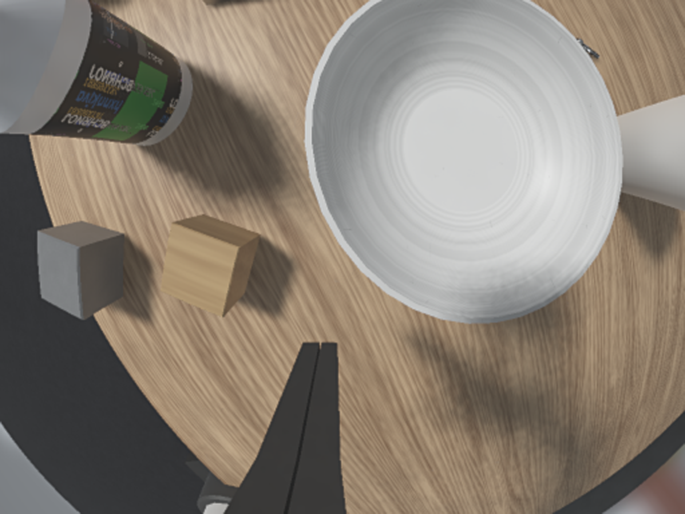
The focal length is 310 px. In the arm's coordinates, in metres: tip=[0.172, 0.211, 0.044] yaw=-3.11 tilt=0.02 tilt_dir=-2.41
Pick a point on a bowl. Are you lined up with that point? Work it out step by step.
Bowl: pixel (463, 154)
Going straight down, the gripper lands at: (330, 278)
Offset right in the image ≈ 0.082 m
Offset up in the image ≈ 0.079 m
Image right, in the arm's axes = (cos(yaw), sin(yaw)) = (cos(-3.11), sin(-3.11)) = (-1.000, -0.032)
Image up, in the arm's axes = (-sin(yaw), cos(yaw)) = (0.032, -1.000)
Move = offset right · image right + offset up · image up = 0.082 · (-1.000, -0.032) + 0.079 · (0.032, -1.000) = (-0.079, -0.082) m
New position = tip + move = (0.172, 0.211) + (-0.079, -0.082) = (0.093, 0.129) m
Distance to move = √((-0.079)² + (-0.082)²) = 0.114 m
Lined up (within 0.02 m)? 0.114 ≥ 0.02, so no
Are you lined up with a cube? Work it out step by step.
Cube: pixel (80, 267)
Going straight down, the gripper lands at: (330, 278)
Offset right in the image ≈ -0.156 m
Offset up in the image ≈ 0.020 m
Image right, in the arm's axes = (cos(yaw), sin(yaw)) = (cos(-3.11), sin(-3.11)) = (-1.000, -0.032)
Image up, in the arm's axes = (-sin(yaw), cos(yaw)) = (0.032, -1.000)
Move = offset right · image right + offset up · image up = -0.156 · (-1.000, -0.032) + 0.020 · (0.032, -1.000) = (0.157, -0.015) m
New position = tip + move = (0.172, 0.211) + (0.157, -0.015) = (0.329, 0.196) m
Distance to move = √(0.157² + (-0.015)²) = 0.158 m
Lined up (within 0.02 m)? 0.158 ≥ 0.02, so no
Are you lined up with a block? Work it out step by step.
Block: pixel (208, 263)
Going straight down, the gripper lands at: (330, 278)
Offset right in the image ≈ -0.062 m
Offset up in the image ≈ 0.021 m
Image right, in the arm's axes = (cos(yaw), sin(yaw)) = (cos(-3.11), sin(-3.11)) = (-1.000, -0.032)
Image up, in the arm's axes = (-sin(yaw), cos(yaw)) = (0.032, -1.000)
Move = offset right · image right + offset up · image up = -0.062 · (-1.000, -0.032) + 0.021 · (0.032, -1.000) = (0.063, -0.019) m
New position = tip + move = (0.172, 0.211) + (0.063, -0.019) = (0.235, 0.192) m
Distance to move = √(0.063² + (-0.019)²) = 0.066 m
Lined up (within 0.02 m)? 0.066 ≥ 0.02, so no
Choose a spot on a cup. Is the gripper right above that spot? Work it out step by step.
Cup: pixel (654, 153)
Going straight down, the gripper lands at: (330, 278)
Offset right in the image ≈ 0.189 m
Offset up in the image ≈ 0.092 m
Image right, in the arm's axes = (cos(yaw), sin(yaw)) = (cos(-3.11), sin(-3.11)) = (-1.000, -0.032)
Image up, in the arm's axes = (-sin(yaw), cos(yaw)) = (0.032, -1.000)
Move = offset right · image right + offset up · image up = 0.189 · (-1.000, -0.032) + 0.092 · (0.032, -1.000) = (-0.186, -0.098) m
New position = tip + move = (0.172, 0.211) + (-0.186, -0.098) = (-0.014, 0.113) m
Distance to move = √((-0.186)² + (-0.098)²) = 0.210 m
Lined up (within 0.02 m)? 0.210 ≥ 0.02, so no
